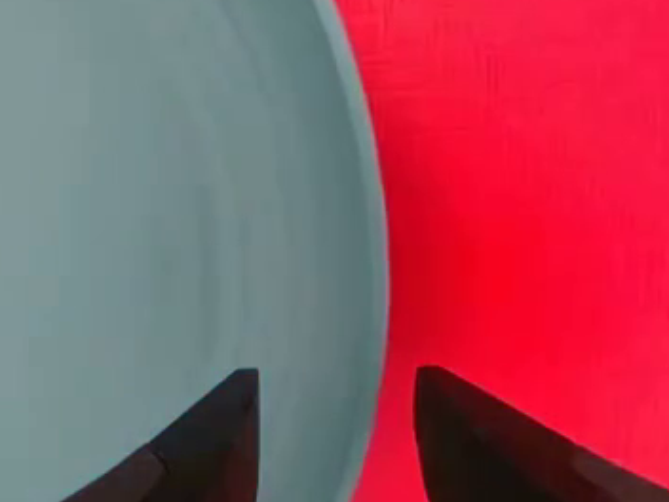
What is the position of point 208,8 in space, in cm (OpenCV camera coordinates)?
(-2.5, -4.8, 12.2)

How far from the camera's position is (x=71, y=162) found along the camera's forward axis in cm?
13.3

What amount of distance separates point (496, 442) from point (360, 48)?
0.08m

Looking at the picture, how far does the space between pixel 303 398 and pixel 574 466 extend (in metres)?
0.07

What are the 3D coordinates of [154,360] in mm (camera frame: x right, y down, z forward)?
(-42, 25, 137)

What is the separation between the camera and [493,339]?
130 millimetres

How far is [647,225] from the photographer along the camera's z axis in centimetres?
12.6

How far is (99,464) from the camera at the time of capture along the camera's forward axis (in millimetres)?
141

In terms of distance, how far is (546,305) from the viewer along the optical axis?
12.8 centimetres

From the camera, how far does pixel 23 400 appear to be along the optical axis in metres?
0.14

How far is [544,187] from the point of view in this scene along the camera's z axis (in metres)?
0.13

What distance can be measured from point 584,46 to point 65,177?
0.361ft

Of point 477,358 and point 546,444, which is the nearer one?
point 546,444

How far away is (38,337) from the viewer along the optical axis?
140mm

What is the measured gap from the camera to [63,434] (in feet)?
0.46

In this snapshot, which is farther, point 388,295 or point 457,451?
point 388,295

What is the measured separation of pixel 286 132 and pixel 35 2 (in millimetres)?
62

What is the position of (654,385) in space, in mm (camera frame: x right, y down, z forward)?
(65, 28, 131)

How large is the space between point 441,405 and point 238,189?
0.06 meters

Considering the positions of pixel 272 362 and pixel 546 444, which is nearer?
pixel 546 444

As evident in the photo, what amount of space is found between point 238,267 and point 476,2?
0.07m
